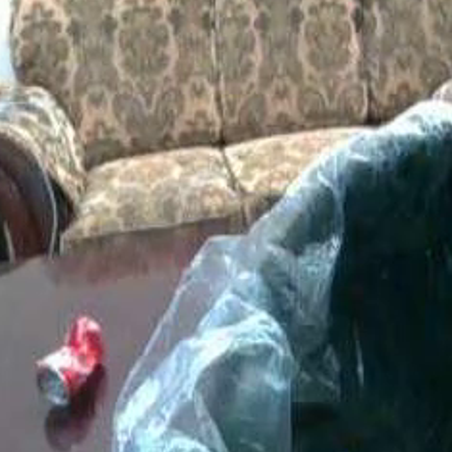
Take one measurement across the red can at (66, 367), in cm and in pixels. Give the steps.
Real size ≈ 11.8 cm
Endpoints: (43, 394), (100, 330)
Size in the image = √((100 − 43)² + (394 − 330)²) = 86 px
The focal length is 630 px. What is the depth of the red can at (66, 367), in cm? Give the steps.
Distance = focal length × real size / size in the image = 630 × 11.8 / 86 = 86.4 cm
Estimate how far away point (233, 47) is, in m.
2.181
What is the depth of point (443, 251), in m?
0.206
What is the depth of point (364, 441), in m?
0.218
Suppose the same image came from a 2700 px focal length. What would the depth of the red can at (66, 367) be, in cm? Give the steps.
Distance = focal length × real size / size in the image = 2700 × 11.8 / 86 = 370.5 cm
